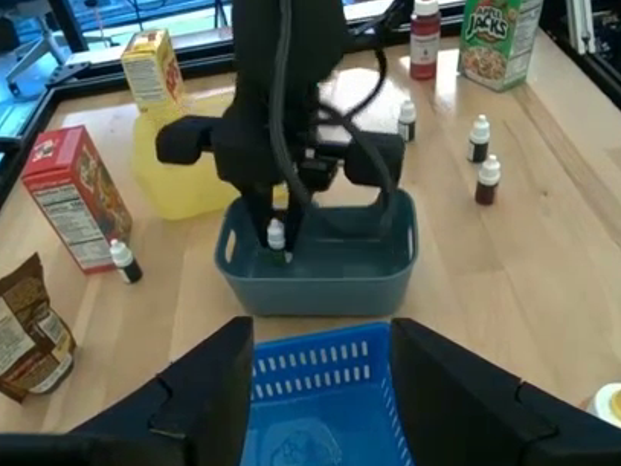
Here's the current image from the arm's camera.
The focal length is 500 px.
Prompt: Which is farther from the spot the photo was taken from, the red carton or the brown packet? Reply in plain English.
Response: Looking at the red carton and the brown packet, the one further back is the red carton.

Prompt: Estimate the red carton's real width, not how big it looks in the image. Reply in plain English.
Response: In reality, the red carton is 7.0 cm wide.

Prompt: Report the longest visible dimension of the red carton. Reply in plain English.
Response: Measured along its longest side, the red carton is about 13.6 cm.

Prompt: the depth at the blue tray @ (x=325, y=463)? Reply in plain English.
Response: The blue tray @ (x=325, y=463) sits 32.2 cm from the camera.

